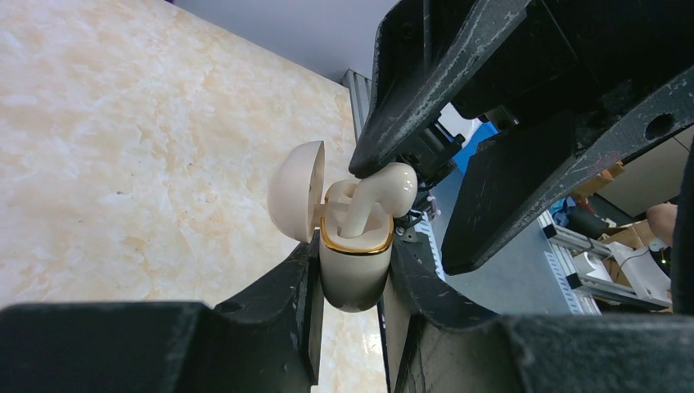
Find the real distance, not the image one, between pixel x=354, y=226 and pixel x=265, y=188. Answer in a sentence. Measured point to point, pixel x=354, y=226 and pixel x=265, y=188 are 36.6 cm apart.
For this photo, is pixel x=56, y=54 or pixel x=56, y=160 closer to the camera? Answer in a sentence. From the camera's viewpoint, the closer of pixel x=56, y=54 and pixel x=56, y=160 is pixel x=56, y=160.
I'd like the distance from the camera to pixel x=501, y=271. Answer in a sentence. By my estimate, pixel x=501, y=271 is 63.5 cm from the camera.
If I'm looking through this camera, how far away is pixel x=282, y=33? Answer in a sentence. From where the picture was taken, pixel x=282, y=33 is about 69.0 cm away.
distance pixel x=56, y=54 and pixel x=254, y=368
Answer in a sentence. The distance from pixel x=56, y=54 to pixel x=254, y=368 is 50.5 cm.
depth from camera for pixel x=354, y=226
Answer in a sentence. The estimated depth of pixel x=354, y=226 from the camera is 10.5 cm.
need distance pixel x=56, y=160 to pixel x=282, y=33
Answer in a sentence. The straight-line distance between pixel x=56, y=160 and pixel x=282, y=33 is 47.9 cm.
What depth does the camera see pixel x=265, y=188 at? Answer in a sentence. The camera sees pixel x=265, y=188 at a depth of 45.3 cm.
